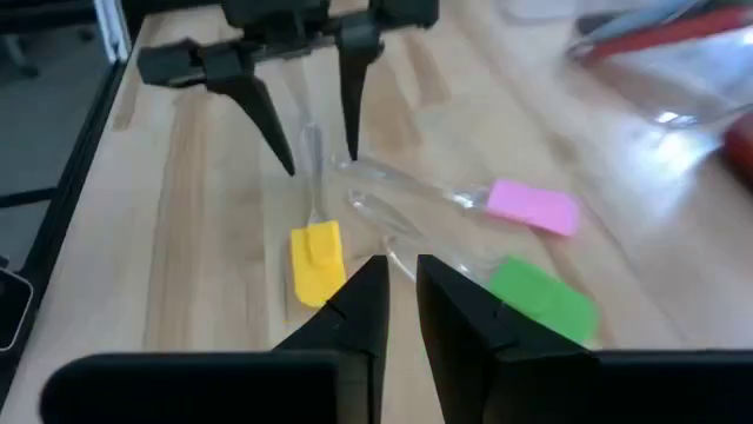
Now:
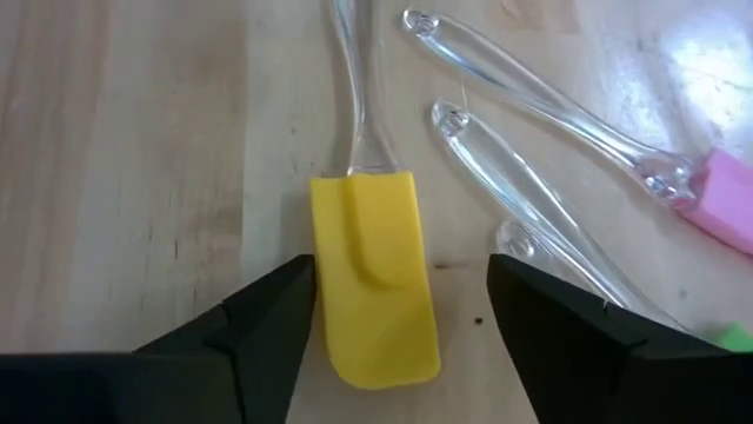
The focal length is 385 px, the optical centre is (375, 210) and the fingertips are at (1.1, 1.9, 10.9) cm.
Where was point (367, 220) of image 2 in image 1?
[316, 240]
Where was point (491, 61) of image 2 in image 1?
[377, 168]
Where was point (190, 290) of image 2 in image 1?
[246, 282]
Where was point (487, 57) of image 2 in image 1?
[375, 167]
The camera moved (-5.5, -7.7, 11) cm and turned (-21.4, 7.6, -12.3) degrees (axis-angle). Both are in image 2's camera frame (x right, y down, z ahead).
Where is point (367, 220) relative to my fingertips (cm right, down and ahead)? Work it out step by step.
Same point in image 1: (316, 240)
Lens distortion: small
Corrected for the turn = (316, 240) rotated by (21.4, -7.6, 12.3) degrees = (269, 72)
Disparity in y = 72 - 220 = -148 px
Pixels from centre = 72 - 210 = -138 px
Depth = (focal length · move down - pixels from centre · move ahead) / disparity = (385 · (-7.7) - (-138) · 11) / (-148) = (-2964.5 - (-1518)) / (-148) = -1446.5 / (-148) = 9.8 cm
Right of the camera = (x - centre x) · depth / focal length = (367 - 375) · 9.8 / 385 = -0.2 cm
Down from the camera = (y - centre y) · depth / focal length = (220 - 210) · 9.8 / 385 = 0.3 cm
Offset = (right, down, depth) - fingertips = (-0.2, 0.3, 9.8) - (1.1, 1.9, 10.9) = (-1.3, -1.6, -1.1) cm
Is that point where the fingertips would close? no
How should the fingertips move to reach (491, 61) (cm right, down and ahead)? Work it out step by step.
Same point in image 1: (377, 168)
Lens distortion: small
Corrected for the turn = (377, 168) rotated by (21.4, -7.6, 12.3) degrees = (350, 4)
Disparity in x = 350 - 491 = -141 px
Pixels from centre = 350 - 375 = -25 px
Depth = (focal length · move right - pixels from centre · move ahead) / disparity = (385 · (-5.5) - (-25) · 11) / (-141) = (-2117.5 - (-275)) / (-141) = -1842.5 / (-141) = 13.1 cm
Right of the camera = (x - centre x) · depth / focal length = (491 - 375) · 13.1 / 385 = 3.9 cm
Down from the camera = (y - centre y) · depth / focal length = (61 - 210) · 13.1 / 385 = -5.1 cm
Offset = (right, down, depth) - fingertips = (3.9, -5.1, 13.1) - (1.1, 1.9, 10.9) = (2.8, -7.0, 2.2) cm
Is that point where the fingertips would close? no
